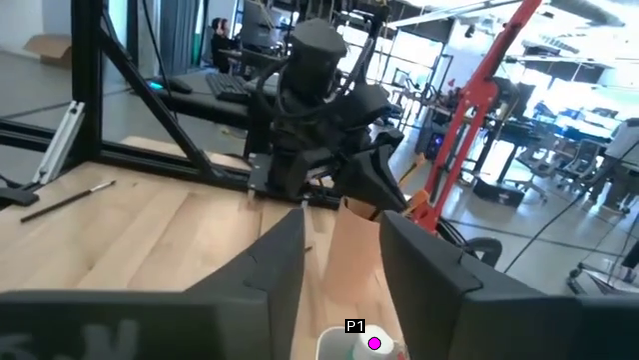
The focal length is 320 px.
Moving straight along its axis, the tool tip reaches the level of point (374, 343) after 9 cm.
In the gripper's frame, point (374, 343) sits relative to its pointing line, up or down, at 14 cm down.
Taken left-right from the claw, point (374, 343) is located 3 cm to the right.
